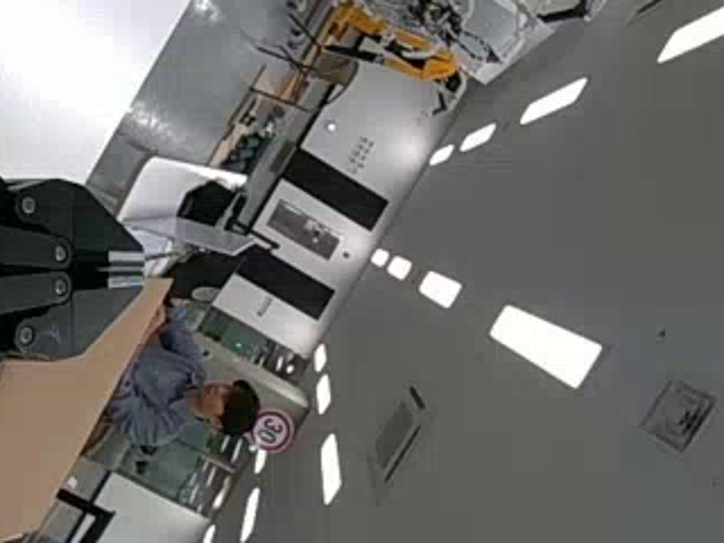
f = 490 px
| Euclidean pixel (177, 412)–pixel (616, 98) (m) | 3.97 |
| depth excess of pixel (473, 277) over pixel (627, 442) (m) | 2.50 |
| line length pixel (627, 442) to pixel (666, 485) (m) | 0.27 |
| pixel (197, 150) depth (from camera) (m) | 3.91 |
| estimated depth of pixel (496, 390) (m) | 3.34 |
